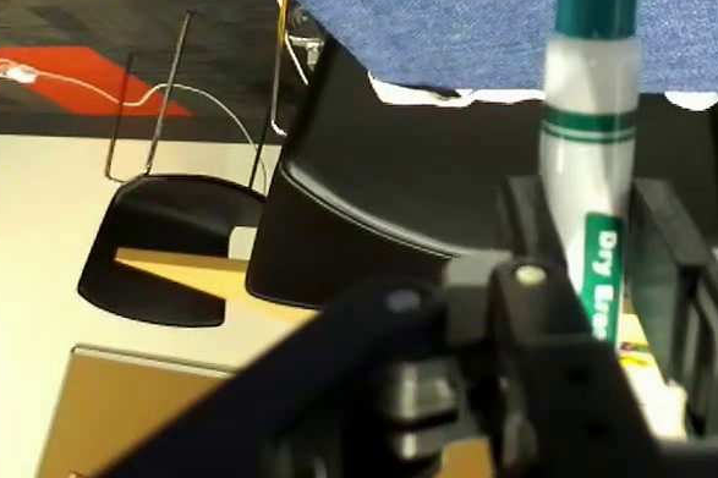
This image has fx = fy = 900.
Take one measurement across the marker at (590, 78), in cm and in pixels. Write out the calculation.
True size ≈ 1.7 cm
Opposite edges: (544, 75), (639, 83)
Size in the image = √((639 − 544)² + (83 − 75)²) = 95 px
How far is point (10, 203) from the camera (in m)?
3.782
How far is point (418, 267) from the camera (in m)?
1.635
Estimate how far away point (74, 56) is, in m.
3.055
